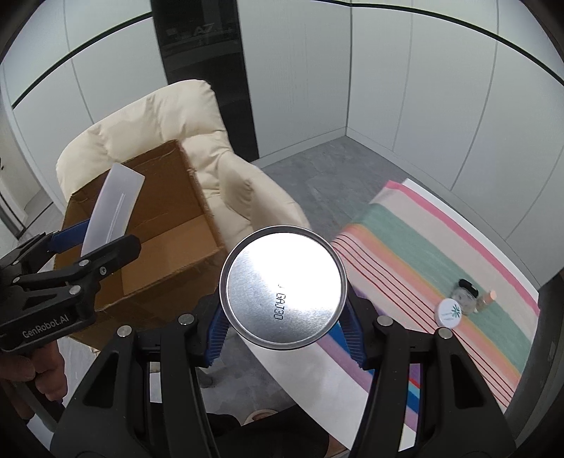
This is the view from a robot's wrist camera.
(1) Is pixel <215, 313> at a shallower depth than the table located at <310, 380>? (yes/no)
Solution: Yes.
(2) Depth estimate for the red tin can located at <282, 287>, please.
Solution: Around 89 millimeters.
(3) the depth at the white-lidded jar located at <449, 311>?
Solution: Around 264 millimeters.
